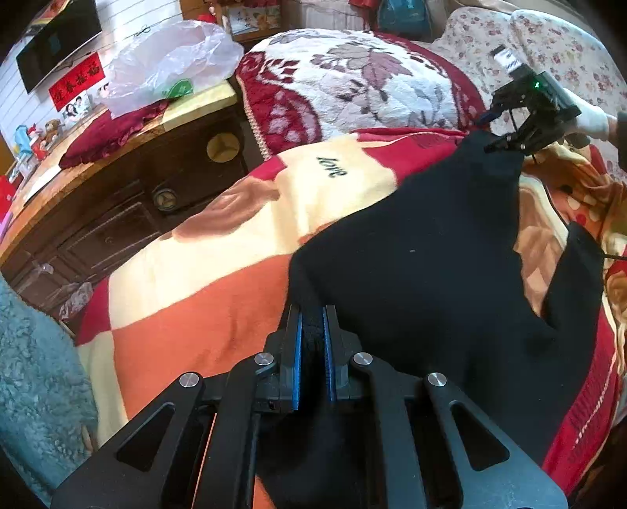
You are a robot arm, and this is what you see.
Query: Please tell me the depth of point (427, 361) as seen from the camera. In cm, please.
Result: The depth of point (427, 361) is 11.7 cm.
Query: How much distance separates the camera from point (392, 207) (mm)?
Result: The distance between the lens and point (392, 207) is 172 mm.
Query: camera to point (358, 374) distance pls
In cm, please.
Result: Point (358, 374) lies at roughly 7.2 cm from the camera.
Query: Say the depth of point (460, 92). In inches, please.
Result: From where the picture was taken, point (460, 92) is about 13.4 in away.
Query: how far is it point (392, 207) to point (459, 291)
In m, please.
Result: As the crow flies, point (392, 207) to point (459, 291) is 0.079 m.
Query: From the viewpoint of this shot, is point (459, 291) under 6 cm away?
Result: No
